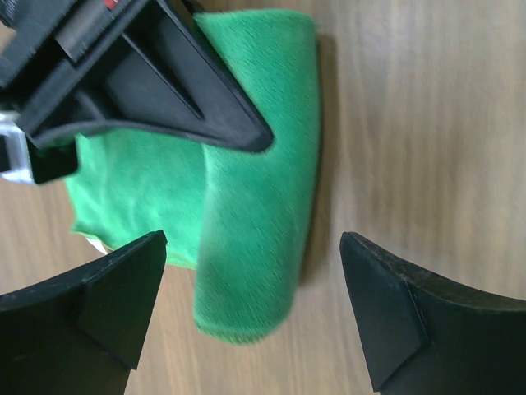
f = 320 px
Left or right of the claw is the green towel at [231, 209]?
left

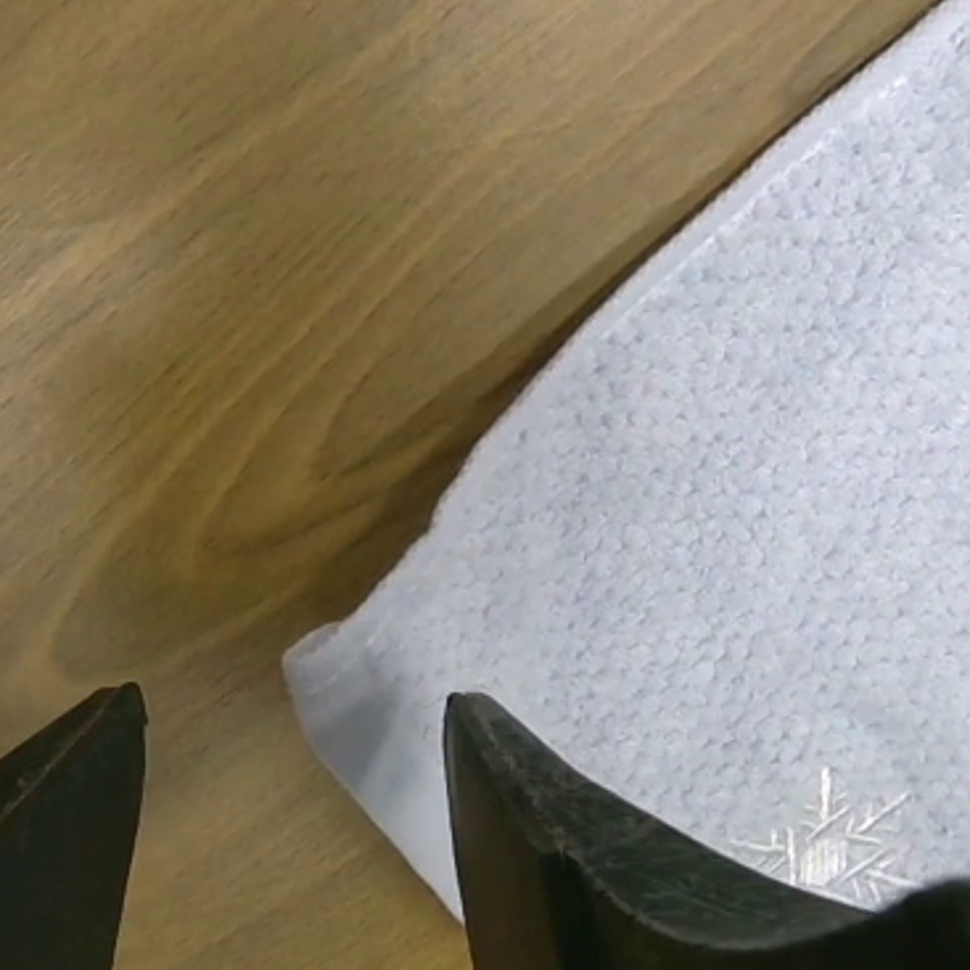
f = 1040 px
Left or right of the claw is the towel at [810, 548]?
right

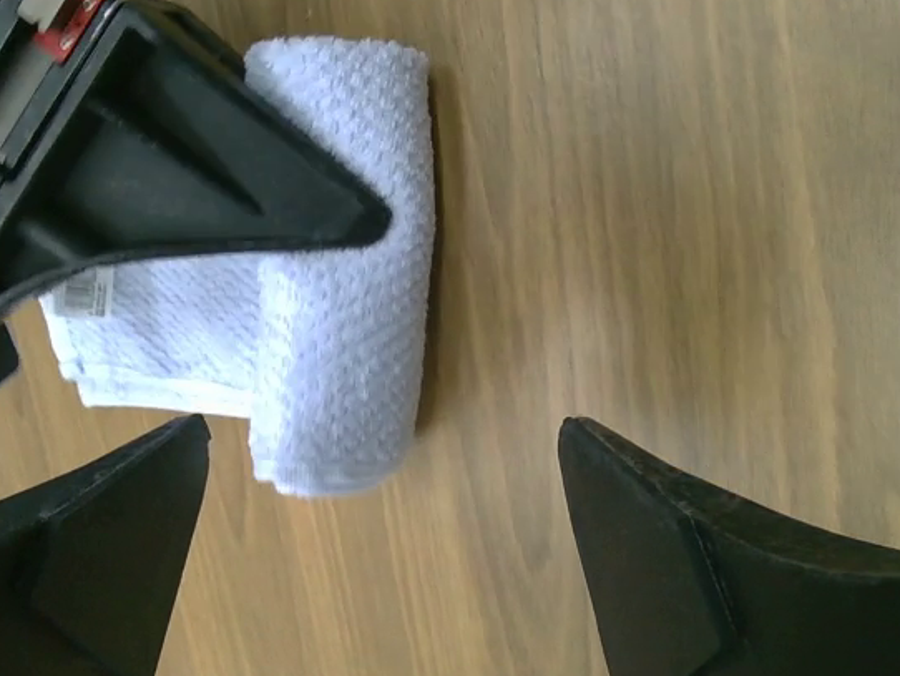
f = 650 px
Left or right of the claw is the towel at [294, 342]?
left

